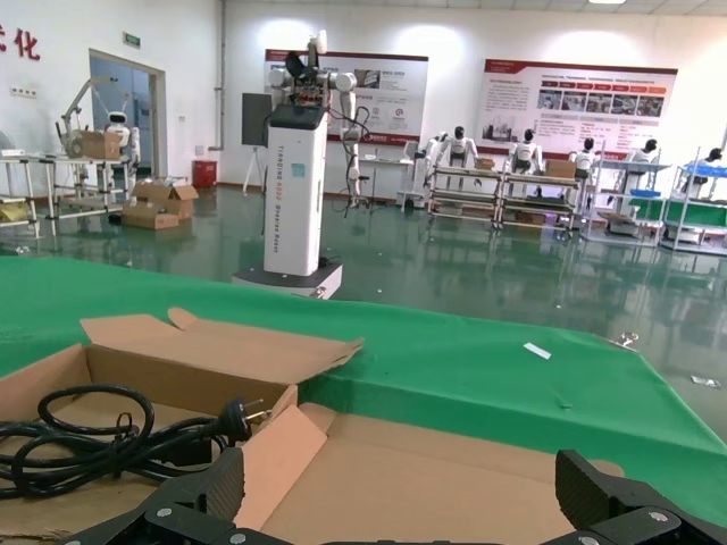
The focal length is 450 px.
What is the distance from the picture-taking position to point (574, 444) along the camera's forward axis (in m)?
0.459

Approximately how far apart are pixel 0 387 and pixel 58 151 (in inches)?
216.65

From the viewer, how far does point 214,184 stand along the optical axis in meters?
6.840

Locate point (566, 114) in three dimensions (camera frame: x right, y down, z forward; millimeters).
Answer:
(2662, -2144, 5871)

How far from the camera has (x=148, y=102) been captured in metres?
5.901

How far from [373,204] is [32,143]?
4038 mm

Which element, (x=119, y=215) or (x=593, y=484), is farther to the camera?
(x=119, y=215)

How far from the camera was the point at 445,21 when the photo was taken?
587.3cm

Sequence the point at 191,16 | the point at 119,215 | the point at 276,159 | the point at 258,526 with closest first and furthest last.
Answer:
1. the point at 258,526
2. the point at 276,159
3. the point at 119,215
4. the point at 191,16

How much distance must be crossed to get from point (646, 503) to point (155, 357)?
468 mm

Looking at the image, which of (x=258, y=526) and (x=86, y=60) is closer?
(x=258, y=526)

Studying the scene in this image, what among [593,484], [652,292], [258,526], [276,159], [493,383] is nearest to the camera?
[593,484]

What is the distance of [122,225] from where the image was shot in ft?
15.029

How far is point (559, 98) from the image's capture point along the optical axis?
5.833 m

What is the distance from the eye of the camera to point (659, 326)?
9.902 ft

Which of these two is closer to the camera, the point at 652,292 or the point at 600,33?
the point at 652,292

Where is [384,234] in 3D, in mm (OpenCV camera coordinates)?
(207, -455, 4979)

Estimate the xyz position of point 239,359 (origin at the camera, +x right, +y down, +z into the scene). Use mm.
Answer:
(-148, 99, 521)

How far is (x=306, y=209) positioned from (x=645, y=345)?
2216mm

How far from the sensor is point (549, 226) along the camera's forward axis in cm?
582.0

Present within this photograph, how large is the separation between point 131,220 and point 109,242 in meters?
0.716

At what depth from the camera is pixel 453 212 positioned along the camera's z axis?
6.026 metres

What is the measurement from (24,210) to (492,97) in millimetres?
5509
